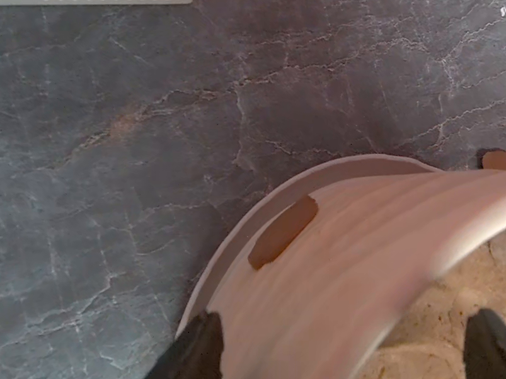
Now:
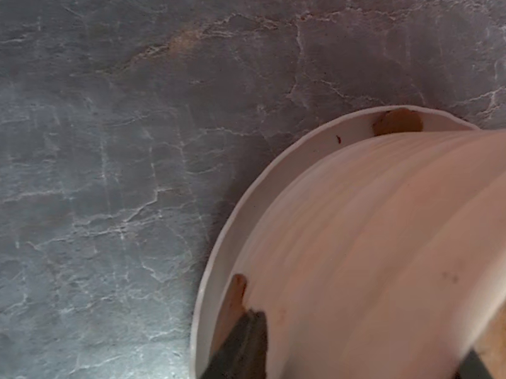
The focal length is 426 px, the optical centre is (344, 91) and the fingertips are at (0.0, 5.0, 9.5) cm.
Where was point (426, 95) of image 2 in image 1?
[374, 138]
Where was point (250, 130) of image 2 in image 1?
[199, 201]
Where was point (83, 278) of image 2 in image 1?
[40, 378]
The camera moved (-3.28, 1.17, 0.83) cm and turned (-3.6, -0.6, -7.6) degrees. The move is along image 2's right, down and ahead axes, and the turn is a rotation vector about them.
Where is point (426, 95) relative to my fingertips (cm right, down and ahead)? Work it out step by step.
In image 1: (374, 138)
Lens distortion: small
Corrected for the turn = (374, 138) rotated by (3.6, 0.6, 7.6) degrees = (374, 115)
Shift in x = 374 - 426 = -52 px
Pixels from centre = 374 - 344 = 30 px
Depth = (focal length * move right - pixels from centre * move ahead) / shift = (426 * (-3.28) - 30 * 0.83) / (-52) = (-1397.28 - 24.9) / (-52) = -1422.18 / (-52) = 27.3 cm
Right of the camera = (x - centre x) * depth / focal length = (426 - 344) * 27.3 / 426 = 5.3 cm
Down from the camera = (y - centre y) * depth / focal length = (95 - 91) * 27.3 / 426 = 0.3 cm
From the fingertips = (right, down, depth) - fingertips = (5.3, 0.3, 27.3) - (0.0, 5.0, 9.5) = (5.3, -4.7, 17.8) cm
Between the fingers? no
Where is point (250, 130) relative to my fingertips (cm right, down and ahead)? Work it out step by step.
In image 1: (199, 201)
Lens distortion: small
Corrected for the turn = (199, 201) rotated by (3.6, 0.6, 7.6) degrees = (194, 153)
Shift in x = 194 - 250 = -56 px
Pixels from centre = 194 - 344 = -150 px
Depth = (focal length * move right - pixels from centre * move ahead) / shift = (426 * (-3.28) - (-150) * 0.83) / (-56) = (-1397.28 - (-124.5)) / (-56) = -1272.78 / (-56) = 22.7 cm
Right of the camera ~ -5.1 cm
Down from the camera ~ 1.9 cm
From the fingertips = (right, down, depth) - fingertips = (-5.1, 1.9, 22.7) - (0.0, 5.0, 9.5) = (-5.1, -3.1, 13.2) cm
Between the fingers? no
